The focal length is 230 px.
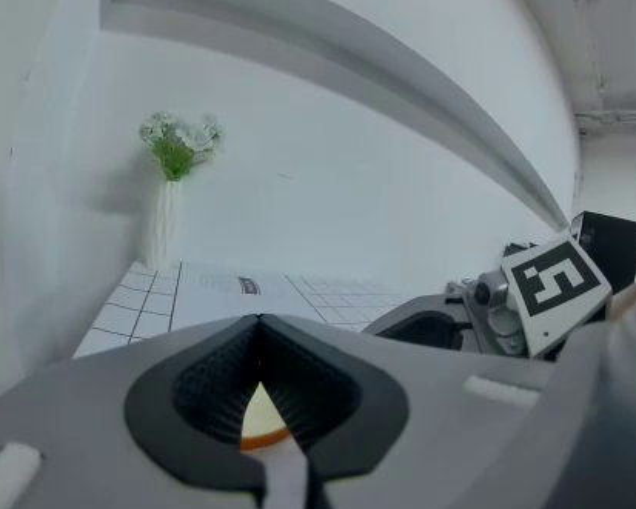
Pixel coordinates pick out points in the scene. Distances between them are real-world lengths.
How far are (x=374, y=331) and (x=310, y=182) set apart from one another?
0.510 metres

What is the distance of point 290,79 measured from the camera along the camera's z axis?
506mm

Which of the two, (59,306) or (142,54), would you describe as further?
(59,306)

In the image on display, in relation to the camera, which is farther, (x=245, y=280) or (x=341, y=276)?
(x=341, y=276)

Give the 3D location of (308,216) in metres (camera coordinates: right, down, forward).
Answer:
(-0.025, -0.111, 0.672)

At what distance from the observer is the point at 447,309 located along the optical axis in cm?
20.1

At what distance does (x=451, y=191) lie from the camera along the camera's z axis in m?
0.947

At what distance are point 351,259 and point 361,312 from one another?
247mm

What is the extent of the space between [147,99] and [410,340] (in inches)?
26.24

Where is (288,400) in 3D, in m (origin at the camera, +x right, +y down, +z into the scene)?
(-0.010, 0.062, 0.093)

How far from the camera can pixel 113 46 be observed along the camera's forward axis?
0.269 metres

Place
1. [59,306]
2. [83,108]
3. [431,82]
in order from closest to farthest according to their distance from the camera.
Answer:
[83,108]
[59,306]
[431,82]

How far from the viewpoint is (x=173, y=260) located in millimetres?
525

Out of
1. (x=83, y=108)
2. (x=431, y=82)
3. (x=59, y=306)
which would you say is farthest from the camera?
(x=431, y=82)

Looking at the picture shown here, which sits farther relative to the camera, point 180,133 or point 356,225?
point 356,225

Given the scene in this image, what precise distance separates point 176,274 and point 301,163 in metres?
0.434

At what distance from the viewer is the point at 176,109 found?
0.410m

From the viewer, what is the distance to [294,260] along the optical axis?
70.3 cm

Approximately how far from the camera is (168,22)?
0.307 meters

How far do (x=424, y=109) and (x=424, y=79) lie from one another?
139 mm

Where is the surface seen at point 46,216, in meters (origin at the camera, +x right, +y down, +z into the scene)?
(-0.593, -0.051, 0.295)

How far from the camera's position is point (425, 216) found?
909 mm

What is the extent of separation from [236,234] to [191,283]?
0.190 metres
